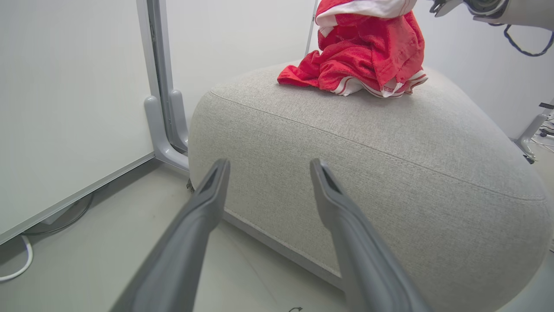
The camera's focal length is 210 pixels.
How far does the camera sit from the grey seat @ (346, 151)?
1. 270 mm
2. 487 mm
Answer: 1
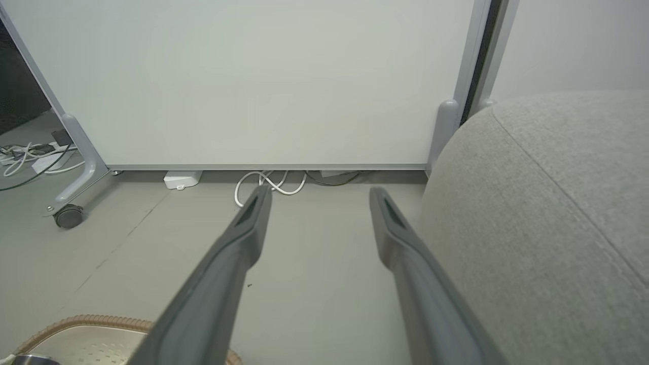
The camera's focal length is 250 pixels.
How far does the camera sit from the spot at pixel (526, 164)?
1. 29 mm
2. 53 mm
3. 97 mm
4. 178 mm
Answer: 4
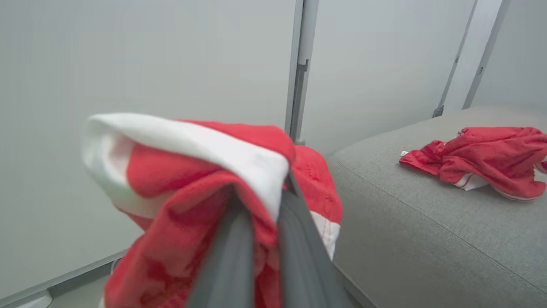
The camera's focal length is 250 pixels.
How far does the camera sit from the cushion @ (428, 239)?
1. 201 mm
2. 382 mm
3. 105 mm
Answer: 2
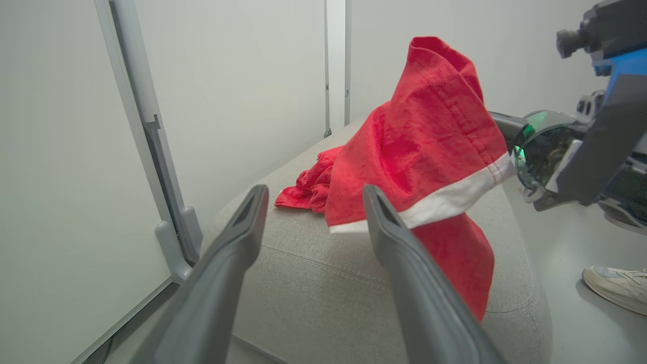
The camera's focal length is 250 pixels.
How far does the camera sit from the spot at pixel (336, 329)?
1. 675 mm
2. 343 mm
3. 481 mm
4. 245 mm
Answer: 2
